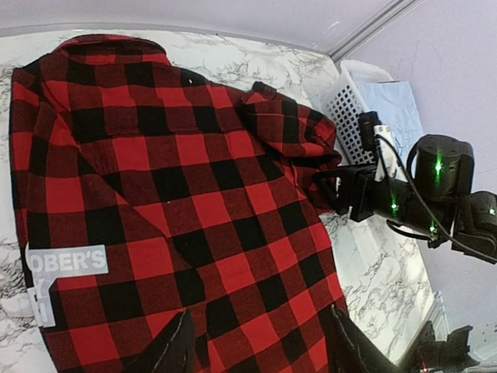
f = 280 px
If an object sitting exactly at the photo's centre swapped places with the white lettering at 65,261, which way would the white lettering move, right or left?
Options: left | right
right
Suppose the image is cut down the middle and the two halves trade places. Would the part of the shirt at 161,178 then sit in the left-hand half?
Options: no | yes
no
